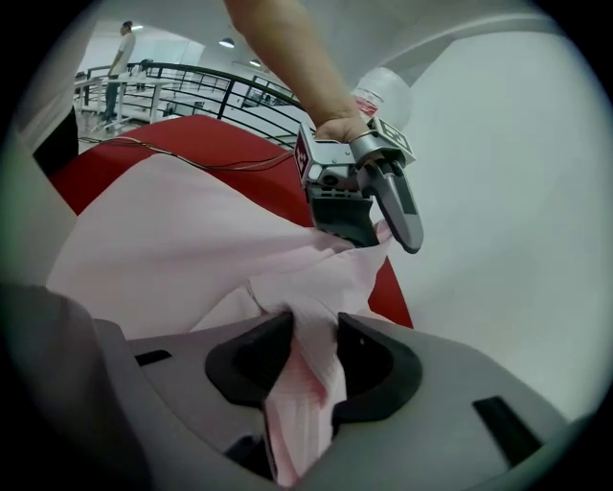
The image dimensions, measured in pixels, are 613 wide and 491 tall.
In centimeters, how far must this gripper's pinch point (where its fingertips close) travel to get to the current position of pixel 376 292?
22.2

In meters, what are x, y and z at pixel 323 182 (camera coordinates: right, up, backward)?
(0.012, 0.070, -0.158)

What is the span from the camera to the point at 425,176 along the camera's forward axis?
368 mm

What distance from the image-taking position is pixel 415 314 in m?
0.279

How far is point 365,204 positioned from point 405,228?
3.42 inches

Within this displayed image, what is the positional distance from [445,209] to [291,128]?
7.403 ft

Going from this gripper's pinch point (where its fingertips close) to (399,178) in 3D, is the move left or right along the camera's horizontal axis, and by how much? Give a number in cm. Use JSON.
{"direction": "right", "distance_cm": 10.3}

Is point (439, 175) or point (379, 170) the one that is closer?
point (379, 170)

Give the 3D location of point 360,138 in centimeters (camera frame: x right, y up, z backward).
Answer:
(5.3, 11.7, -13.6)

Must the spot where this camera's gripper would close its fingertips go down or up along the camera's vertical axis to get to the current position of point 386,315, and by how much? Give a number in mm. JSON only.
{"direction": "down", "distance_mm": 85}

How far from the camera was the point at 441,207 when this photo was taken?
304mm

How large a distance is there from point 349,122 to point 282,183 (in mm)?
221

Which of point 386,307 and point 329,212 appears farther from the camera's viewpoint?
point 386,307

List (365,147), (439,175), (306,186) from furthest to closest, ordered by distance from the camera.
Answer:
(439,175), (306,186), (365,147)

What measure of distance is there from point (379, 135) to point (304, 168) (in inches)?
3.86

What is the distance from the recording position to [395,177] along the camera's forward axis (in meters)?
0.137

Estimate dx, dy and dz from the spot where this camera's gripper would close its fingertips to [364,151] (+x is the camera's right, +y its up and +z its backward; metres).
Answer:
(0.062, 0.152, -0.028)

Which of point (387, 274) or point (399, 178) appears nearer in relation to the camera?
point (399, 178)

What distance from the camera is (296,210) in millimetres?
290

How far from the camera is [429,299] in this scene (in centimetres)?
26.4

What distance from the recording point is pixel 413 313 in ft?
0.930

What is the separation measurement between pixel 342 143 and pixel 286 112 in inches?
87.96

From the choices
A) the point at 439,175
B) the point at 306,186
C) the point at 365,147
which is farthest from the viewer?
the point at 439,175

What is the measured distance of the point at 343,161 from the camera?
0.460 feet

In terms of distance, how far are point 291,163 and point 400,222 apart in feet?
1.430

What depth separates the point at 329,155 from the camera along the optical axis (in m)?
0.138

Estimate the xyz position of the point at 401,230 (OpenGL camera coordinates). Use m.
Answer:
(0.089, 0.013, -0.130)
